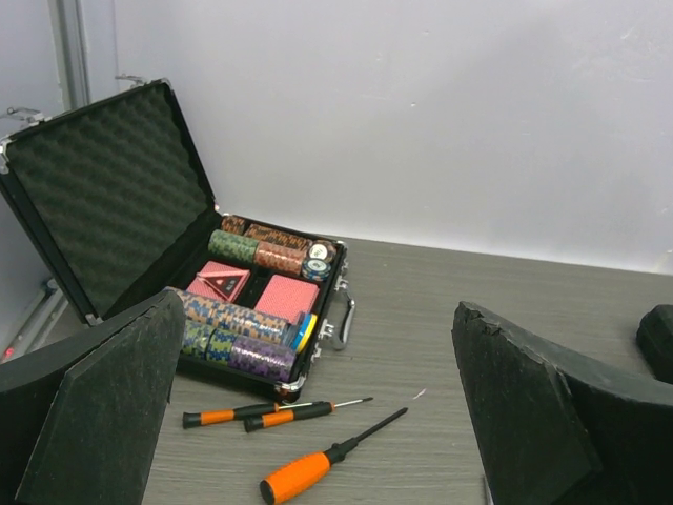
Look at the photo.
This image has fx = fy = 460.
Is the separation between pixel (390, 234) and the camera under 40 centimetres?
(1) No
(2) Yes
1
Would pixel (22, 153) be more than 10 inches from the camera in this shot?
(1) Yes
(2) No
1
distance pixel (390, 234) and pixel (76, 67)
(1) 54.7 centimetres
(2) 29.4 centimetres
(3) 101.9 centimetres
1
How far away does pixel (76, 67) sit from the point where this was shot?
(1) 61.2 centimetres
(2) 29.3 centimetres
1
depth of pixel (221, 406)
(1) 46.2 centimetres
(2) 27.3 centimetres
1
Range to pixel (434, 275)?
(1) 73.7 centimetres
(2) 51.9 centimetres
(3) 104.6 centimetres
1
